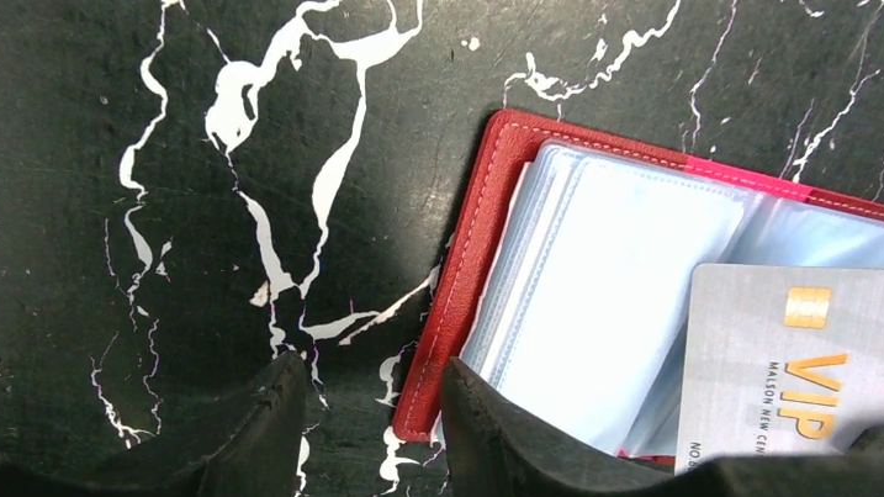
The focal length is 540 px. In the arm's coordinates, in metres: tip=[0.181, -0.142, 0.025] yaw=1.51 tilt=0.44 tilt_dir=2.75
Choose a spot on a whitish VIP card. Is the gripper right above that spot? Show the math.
Whitish VIP card: pixel (797, 375)
Where the gripper would land: (365, 344)
Offset right in the picture ≈ 0.112 m
Offset up in the picture ≈ 0.001 m
Picture right, in the arm's axes = (cos(yaw), sin(yaw)) = (cos(1.51), sin(1.51)) = (0.061, 0.998)
Picture up, in the arm's axes = (-sin(yaw), cos(yaw)) = (-0.998, 0.061)
Move = offset right × picture right + offset up × picture up = 0.112 × (0.061, 0.998) + 0.001 × (-0.998, 0.061) = (0.006, 0.112) m
New position = tip + move = (0.181, -0.142) + (0.006, 0.112) = (0.187, -0.030) m
Distance to move = √(0.006² + 0.112²) = 0.112 m
Lined up (within 0.02 m)? 0.112 ≥ 0.02, so no
